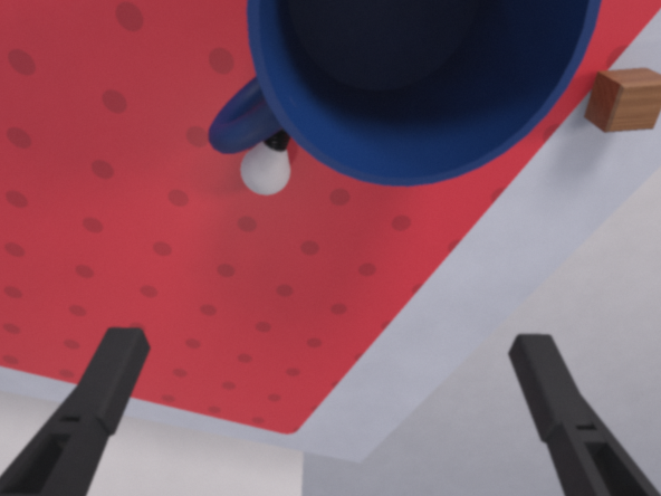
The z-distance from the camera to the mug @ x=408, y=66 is 19cm.
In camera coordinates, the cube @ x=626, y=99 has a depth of 18cm.
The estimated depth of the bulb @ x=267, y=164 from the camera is 20cm.
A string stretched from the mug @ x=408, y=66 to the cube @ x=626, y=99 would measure 10cm.
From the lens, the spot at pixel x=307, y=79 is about 16cm away.
